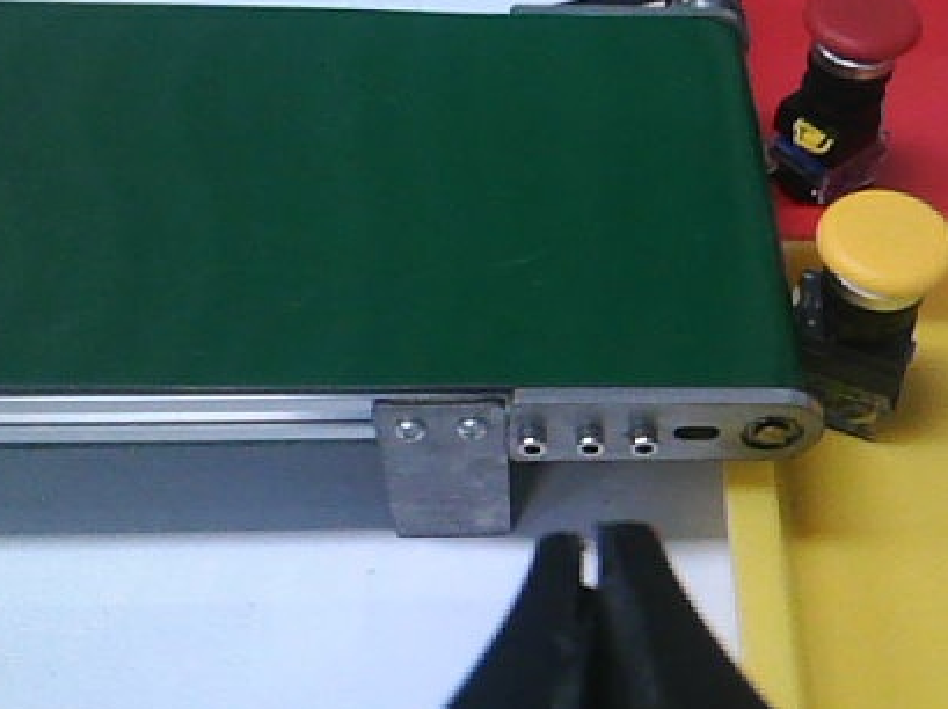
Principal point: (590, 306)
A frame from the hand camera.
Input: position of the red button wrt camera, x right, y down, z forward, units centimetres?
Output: (8.7, -9.3, 37.0)
